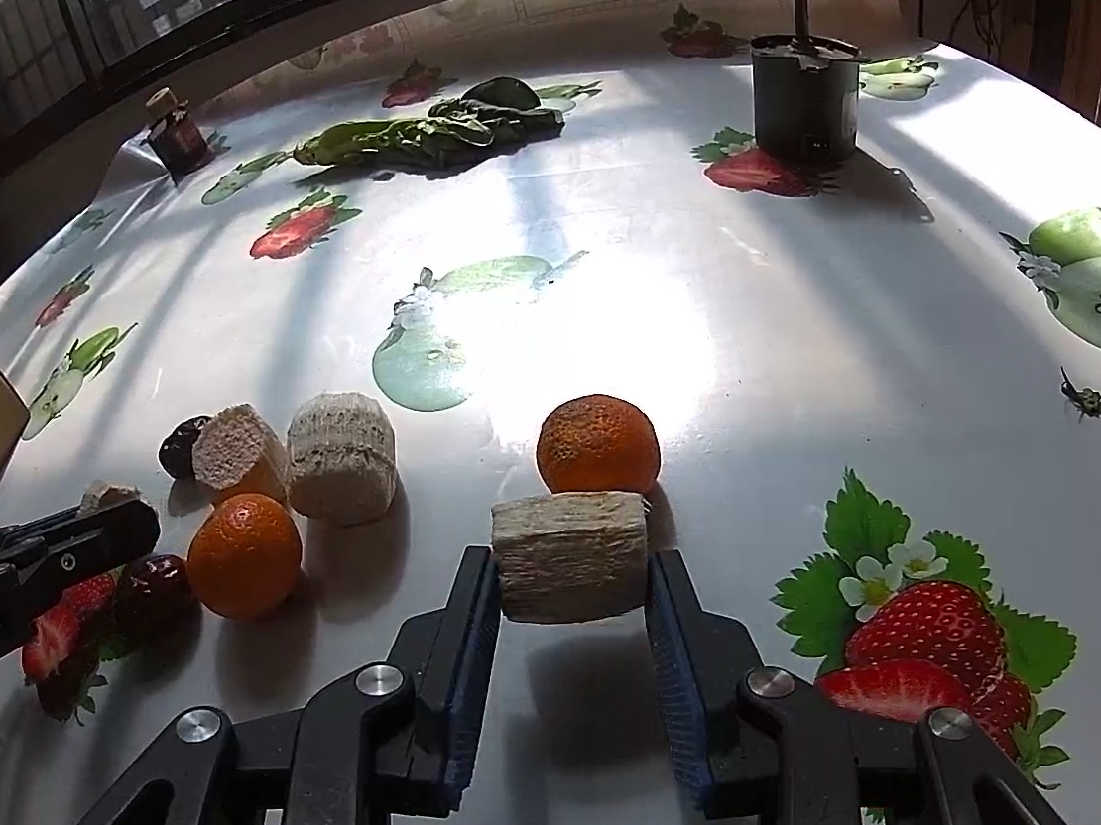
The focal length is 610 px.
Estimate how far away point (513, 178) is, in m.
0.315
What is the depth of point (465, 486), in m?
0.173
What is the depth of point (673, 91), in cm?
38.3
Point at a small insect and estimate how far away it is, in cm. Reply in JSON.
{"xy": [1090, 404], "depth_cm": 14.5}
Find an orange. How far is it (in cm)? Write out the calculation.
Pixel: (594, 443)
Opposite edges: (538, 443), (658, 443)
Size in pixels = 658 - 538 = 120 px
Real size ≈ 2.9 cm
Depth = focal length × real size / size in pixels = 610 × 2.9 / 120 = 14.7 cm
